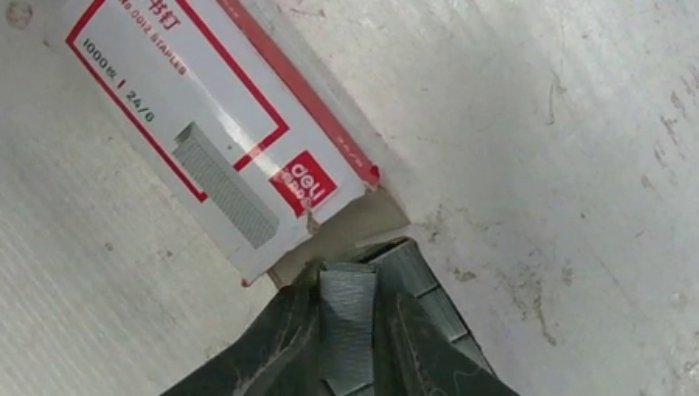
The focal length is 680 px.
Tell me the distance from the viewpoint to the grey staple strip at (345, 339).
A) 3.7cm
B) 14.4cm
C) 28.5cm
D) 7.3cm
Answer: B)
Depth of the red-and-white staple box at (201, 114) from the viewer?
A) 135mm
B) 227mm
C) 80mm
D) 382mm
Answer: A)
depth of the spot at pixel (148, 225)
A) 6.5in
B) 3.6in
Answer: A)
